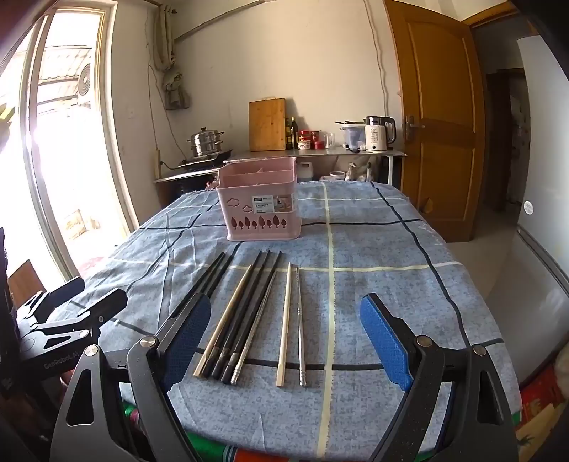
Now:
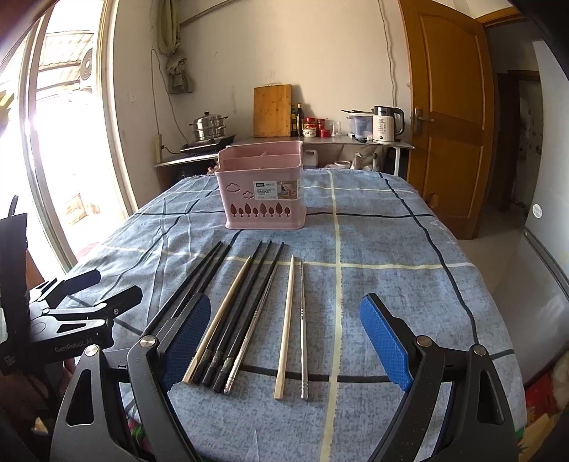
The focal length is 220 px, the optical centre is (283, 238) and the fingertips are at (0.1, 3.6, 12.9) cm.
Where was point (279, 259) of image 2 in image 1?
[277, 266]
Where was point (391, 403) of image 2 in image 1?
[382, 388]
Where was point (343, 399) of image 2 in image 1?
[338, 385]
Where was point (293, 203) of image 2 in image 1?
[289, 215]
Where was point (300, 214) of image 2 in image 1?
[295, 225]
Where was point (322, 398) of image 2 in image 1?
[319, 384]
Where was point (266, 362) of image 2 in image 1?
[269, 355]
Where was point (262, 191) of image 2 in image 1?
[260, 205]
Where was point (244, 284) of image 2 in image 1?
[246, 289]
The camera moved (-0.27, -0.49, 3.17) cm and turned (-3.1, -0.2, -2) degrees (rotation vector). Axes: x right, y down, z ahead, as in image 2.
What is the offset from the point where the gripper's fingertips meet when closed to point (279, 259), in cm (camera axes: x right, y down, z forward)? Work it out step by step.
In image 1: (277, 266)
Lens distortion: small
With the camera's turn undone = (277, 266) rotated by (3.1, 0.2, 2) degrees = (277, 254)
Disparity in y = 254 - 259 = -5 px, too small to triangulate
Depth by eye ≈ 31.0 cm
Right of the camera = (x - centre x) × depth / focal length = (279 - 283) × 31.0 / 220 = -0.6 cm
Down from the camera = (y - centre y) × depth / focal length = (259 - 238) × 31.0 / 220 = 3.0 cm
Offset = (right, down, depth) - fingertips = (-0.6, 3.0, 31.0) - (0.1, 3.6, 12.9) = (-0.7, -0.6, 18.1) cm
Would the fingertips close on that exact spot? no
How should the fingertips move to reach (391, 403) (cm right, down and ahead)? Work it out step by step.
In image 1: (382, 388)
Lens distortion: too large to triangulate
Depth by eye ≈ 12.5 cm
Right of the camera ≈ 8.9 cm
Down from the camera ≈ 13.6 cm
Offset = (right, down, depth) - fingertips = (8.9, 13.6, 12.5) - (0.1, 3.6, 12.9) = (8.8, 10.0, -0.4) cm
Would the fingertips close on that exact spot? no
